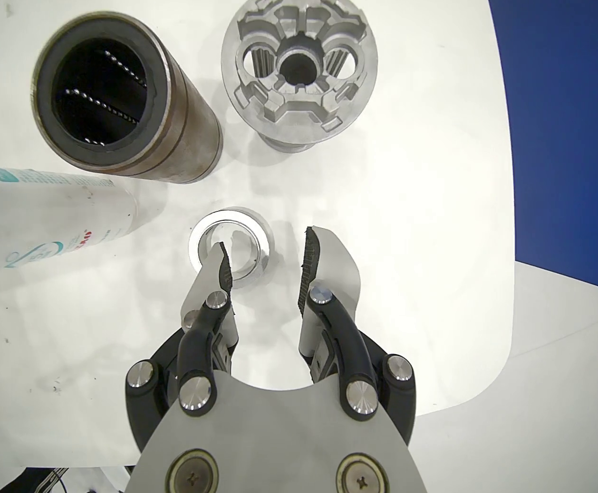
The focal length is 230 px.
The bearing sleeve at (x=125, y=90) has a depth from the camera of 9 cm.
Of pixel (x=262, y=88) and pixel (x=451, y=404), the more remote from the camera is pixel (x=451, y=404).
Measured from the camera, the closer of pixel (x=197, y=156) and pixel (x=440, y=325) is pixel (x=197, y=156).
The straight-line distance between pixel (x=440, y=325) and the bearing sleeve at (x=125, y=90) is 24 cm.
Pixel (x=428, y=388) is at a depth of 18 cm.
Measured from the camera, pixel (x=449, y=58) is 13 cm away.
